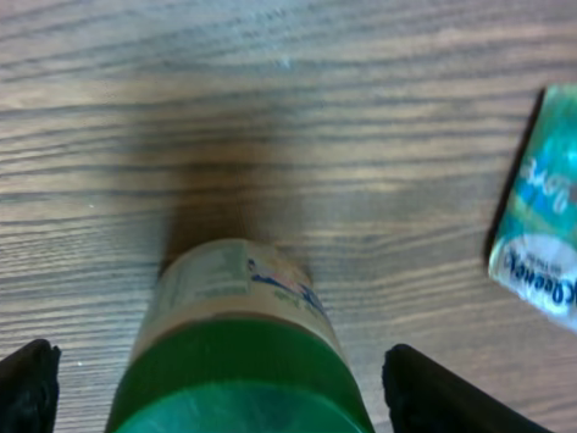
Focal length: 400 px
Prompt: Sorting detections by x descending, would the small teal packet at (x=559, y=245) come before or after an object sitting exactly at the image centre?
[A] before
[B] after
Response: A

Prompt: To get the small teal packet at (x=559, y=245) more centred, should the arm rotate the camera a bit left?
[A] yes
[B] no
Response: B

